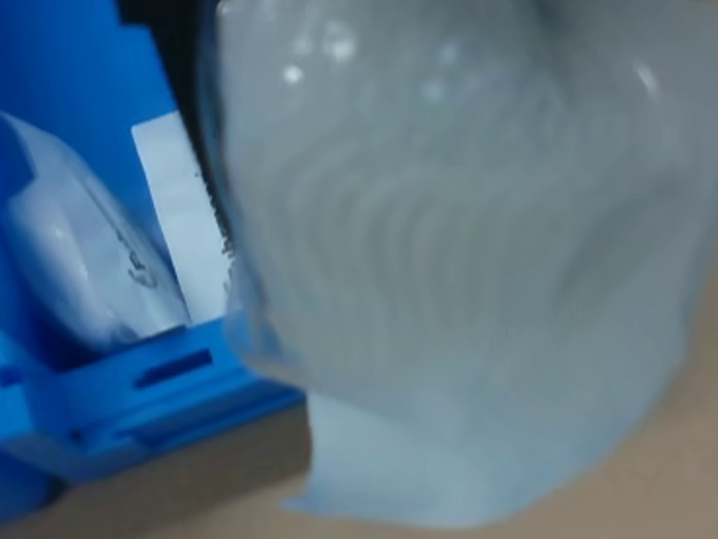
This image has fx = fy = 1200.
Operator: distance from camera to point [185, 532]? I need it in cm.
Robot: 35
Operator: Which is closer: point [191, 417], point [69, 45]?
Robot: point [191, 417]
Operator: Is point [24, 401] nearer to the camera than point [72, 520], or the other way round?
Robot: point [24, 401]
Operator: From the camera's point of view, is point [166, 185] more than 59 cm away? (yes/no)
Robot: no
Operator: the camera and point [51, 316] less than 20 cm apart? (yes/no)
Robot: no
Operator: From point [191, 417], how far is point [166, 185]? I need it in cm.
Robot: 7
